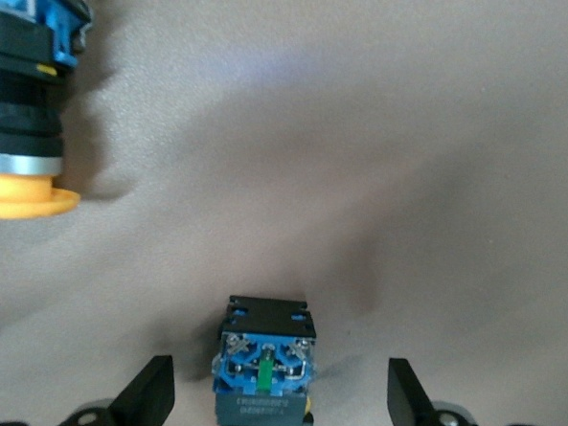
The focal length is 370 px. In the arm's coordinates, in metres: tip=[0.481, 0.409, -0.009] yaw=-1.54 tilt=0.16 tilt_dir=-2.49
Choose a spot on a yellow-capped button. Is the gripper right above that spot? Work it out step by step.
Yellow-capped button: at (263, 369)
Spot straight below the gripper: (284, 366)
Gap right in the picture ≈ -0.008 m
Gap up in the picture ≈ 0.019 m
Picture right, in the arm's axes = (cos(yaw), sin(yaw)) = (cos(-1.54), sin(-1.54)) = (0.031, -1.000)
Picture up, in the arm's axes = (-sin(yaw), cos(yaw)) = (1.000, 0.031)
Move = gap right × picture right + gap up × picture up = -0.008 × (0.031, -1.000) + 0.019 × (1.000, 0.031) = (0.019, 0.009) m
Goal = tip + move = (0.481, 0.409) + (0.019, 0.009) = (0.500, 0.418) m
Length of the move = √(0.019² + 0.009²) = 0.021 m
Lined up (within 0.02 m)? 0.021 ≥ 0.02, so no
